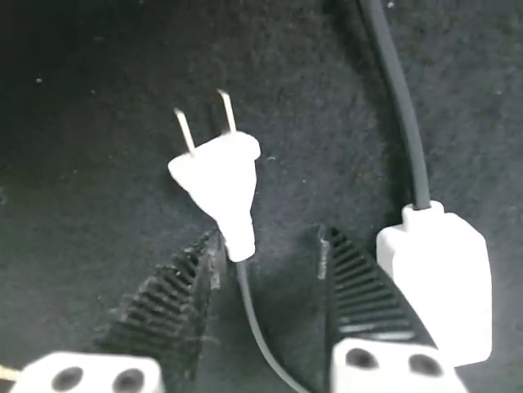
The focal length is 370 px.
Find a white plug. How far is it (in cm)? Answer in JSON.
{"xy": [216, 171], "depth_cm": 10.6}
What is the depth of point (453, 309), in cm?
11.6
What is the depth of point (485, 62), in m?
0.11
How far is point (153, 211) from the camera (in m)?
0.12
